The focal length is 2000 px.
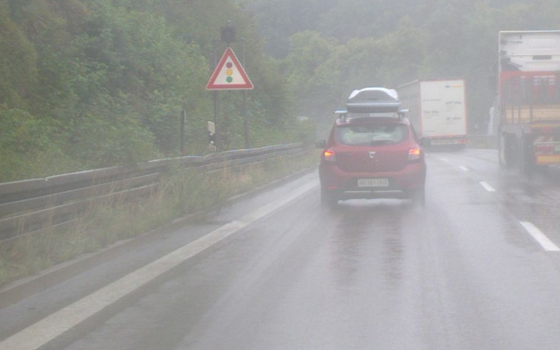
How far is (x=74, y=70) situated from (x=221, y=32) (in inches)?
145

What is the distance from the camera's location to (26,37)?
4544 centimetres

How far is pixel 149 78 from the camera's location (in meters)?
49.4

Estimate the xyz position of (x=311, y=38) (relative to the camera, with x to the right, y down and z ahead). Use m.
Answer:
(0.77, -3.34, 49.29)

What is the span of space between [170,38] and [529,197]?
36.1ft

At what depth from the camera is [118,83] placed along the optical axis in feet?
168

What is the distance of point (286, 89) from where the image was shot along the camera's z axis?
49306mm

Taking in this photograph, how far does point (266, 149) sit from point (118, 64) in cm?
562

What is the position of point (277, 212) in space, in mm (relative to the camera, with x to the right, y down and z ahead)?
(-44, 917, 49379)

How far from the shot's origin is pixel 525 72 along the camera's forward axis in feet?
184

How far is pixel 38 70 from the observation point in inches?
1800

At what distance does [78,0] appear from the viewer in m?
54.9

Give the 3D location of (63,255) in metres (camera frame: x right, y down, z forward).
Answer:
(-1.98, 0.73, 18.53)

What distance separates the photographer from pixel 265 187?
49445mm

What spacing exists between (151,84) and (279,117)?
3256mm

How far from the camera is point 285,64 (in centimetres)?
4924
